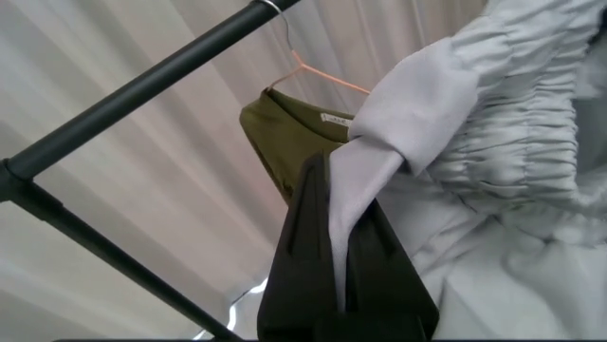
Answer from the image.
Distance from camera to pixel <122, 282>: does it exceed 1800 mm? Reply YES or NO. NO
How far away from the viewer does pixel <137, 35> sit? 845 mm
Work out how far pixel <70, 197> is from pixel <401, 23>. 1340 mm
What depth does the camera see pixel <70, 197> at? 937 mm
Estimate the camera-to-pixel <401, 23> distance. 1240 mm
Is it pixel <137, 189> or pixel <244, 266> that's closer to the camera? pixel <137, 189>
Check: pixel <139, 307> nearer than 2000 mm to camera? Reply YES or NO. YES
